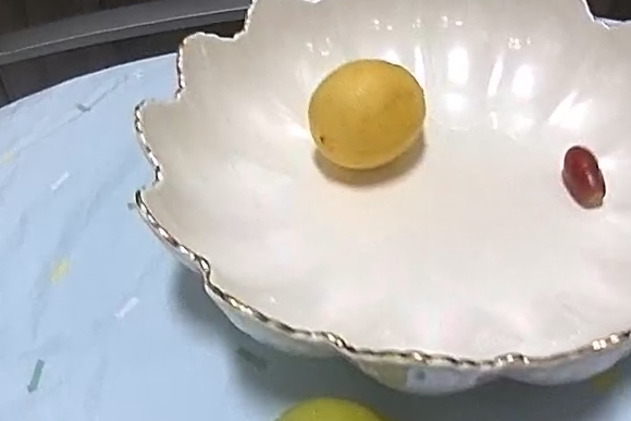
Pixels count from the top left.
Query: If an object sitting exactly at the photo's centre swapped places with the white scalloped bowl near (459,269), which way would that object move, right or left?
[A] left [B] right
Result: B
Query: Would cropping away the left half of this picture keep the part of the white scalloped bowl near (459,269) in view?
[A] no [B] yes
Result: B
